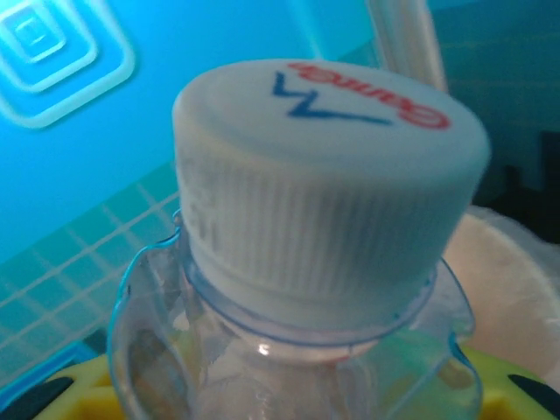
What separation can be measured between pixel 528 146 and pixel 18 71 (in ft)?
1.379

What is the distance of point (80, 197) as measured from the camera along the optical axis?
305 millimetres

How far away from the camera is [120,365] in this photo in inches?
2.62

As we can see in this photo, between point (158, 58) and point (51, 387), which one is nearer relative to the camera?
point (51, 387)

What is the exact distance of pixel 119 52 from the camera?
275 mm

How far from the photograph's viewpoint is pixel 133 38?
27.4cm

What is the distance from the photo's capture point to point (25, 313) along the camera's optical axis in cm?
32.6

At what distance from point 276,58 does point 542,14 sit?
0.652 feet

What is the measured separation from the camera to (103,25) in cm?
26.4

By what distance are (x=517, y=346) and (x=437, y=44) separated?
0.866ft

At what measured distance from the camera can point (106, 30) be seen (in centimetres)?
26.6

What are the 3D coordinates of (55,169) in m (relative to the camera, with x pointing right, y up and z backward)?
(-0.193, 0.038, -0.291)

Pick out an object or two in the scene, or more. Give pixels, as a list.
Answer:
- white-capped bottle [324,174]

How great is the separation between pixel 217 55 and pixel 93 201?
0.566 ft

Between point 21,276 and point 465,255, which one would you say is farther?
point 21,276

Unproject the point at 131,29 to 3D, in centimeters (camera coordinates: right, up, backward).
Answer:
(-12.0, 14.7, -27.1)

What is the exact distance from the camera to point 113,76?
279mm

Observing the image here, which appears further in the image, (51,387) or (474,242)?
(474,242)
